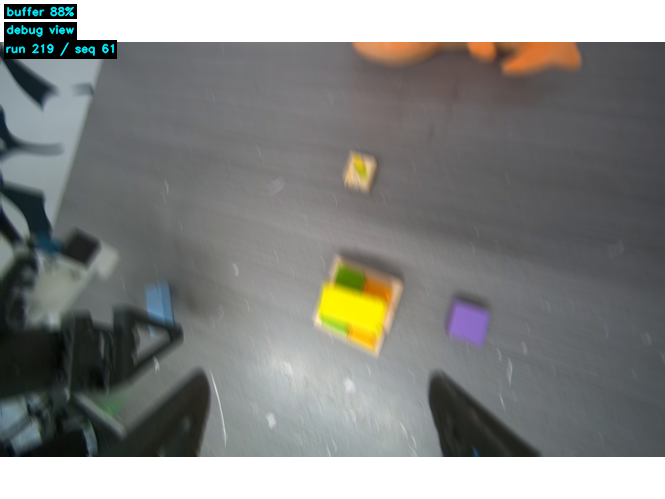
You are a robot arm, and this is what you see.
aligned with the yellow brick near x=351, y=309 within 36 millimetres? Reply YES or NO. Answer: NO.
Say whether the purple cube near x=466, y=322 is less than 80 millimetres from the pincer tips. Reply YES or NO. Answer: NO.
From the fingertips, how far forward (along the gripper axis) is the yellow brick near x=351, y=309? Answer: About 102 millimetres.
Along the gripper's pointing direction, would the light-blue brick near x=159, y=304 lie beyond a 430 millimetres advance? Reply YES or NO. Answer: NO.
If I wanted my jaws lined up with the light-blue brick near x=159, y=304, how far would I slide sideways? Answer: 219 millimetres to the left.
